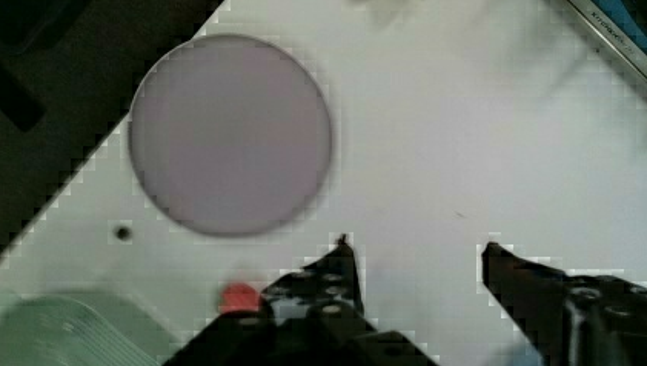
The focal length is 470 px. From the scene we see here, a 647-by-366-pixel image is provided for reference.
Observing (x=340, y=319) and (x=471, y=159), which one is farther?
(x=471, y=159)

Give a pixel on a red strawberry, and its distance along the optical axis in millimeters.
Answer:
[238, 297], 550 millimeters

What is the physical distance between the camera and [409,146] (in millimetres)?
557

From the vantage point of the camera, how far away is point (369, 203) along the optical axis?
555 millimetres

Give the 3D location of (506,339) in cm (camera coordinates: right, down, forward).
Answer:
(21.6, 18.5, 56.2)

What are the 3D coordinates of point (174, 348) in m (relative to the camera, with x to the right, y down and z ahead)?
(-0.169, 0.187, 0.543)

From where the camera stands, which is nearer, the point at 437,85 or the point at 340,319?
the point at 340,319

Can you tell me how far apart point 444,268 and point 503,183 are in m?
0.122

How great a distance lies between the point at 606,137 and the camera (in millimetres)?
565

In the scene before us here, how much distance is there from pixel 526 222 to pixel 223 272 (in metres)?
0.361

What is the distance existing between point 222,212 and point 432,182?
0.247 metres

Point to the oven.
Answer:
(610, 28)

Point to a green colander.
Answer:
[66, 337]

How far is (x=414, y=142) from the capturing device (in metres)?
0.557

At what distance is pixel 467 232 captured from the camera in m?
0.561

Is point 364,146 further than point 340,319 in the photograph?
Yes

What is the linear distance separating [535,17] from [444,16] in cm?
11.0

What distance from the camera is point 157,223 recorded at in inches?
21.50

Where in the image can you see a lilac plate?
(229, 134)

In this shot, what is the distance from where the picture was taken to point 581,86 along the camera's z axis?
56.4 cm

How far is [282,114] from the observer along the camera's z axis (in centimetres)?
53.6
